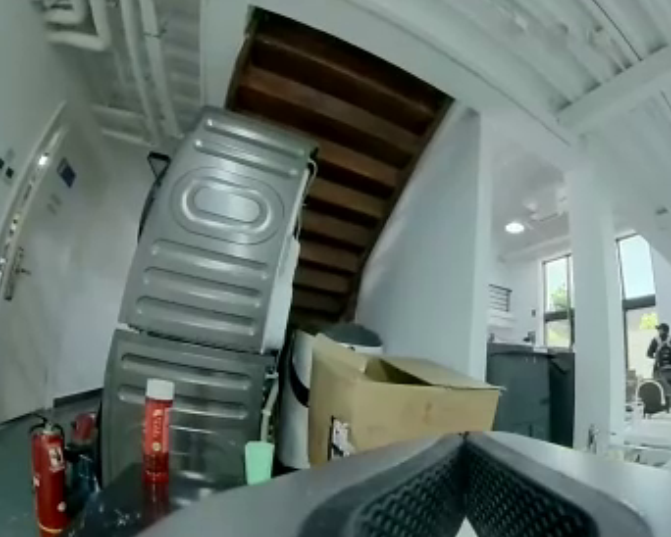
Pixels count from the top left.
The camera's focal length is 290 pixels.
How far apart, point to point, are the spot at [261, 453] and the spot at [422, 171]? (Unit: metres) No need to be exact.
approx. 2.1 meters
Depth estimate for the spot at [544, 146], please. (Unit: metres) No need to be exact.
approx. 1.6 meters
What's the range from the camera to the spot at [232, 120]? (Unit: metres) No need to be exact.
approx. 1.2 meters
How far is the spot at [467, 371] from where the picture was taken? (Unit: metres) No need to be exact.
approx. 1.1 meters
How far away does the spot at [422, 171] sit from the point where this was shot? (Unit: metres) No need to be exact.
approx. 2.2 meters
Camera distance of the spot at [660, 193]? (Unit: metres) No need to be exact.
approx. 1.7 meters
Compute the depth of the spot at [385, 30] in camera coordinates. (Unit: metres) No need to be exact.
approx. 1.3 meters
